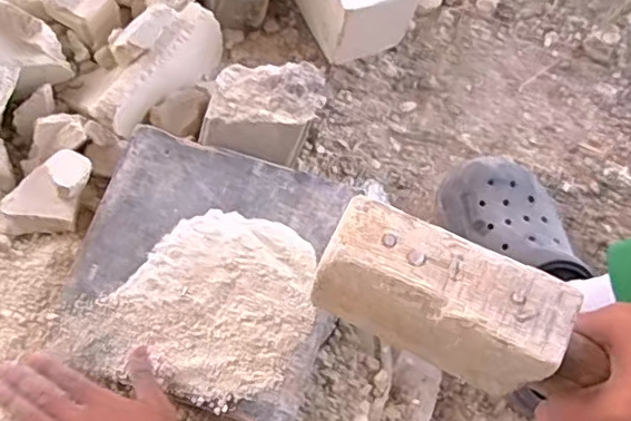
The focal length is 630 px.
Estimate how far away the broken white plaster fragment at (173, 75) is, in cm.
68.3
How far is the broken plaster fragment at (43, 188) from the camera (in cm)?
62.1
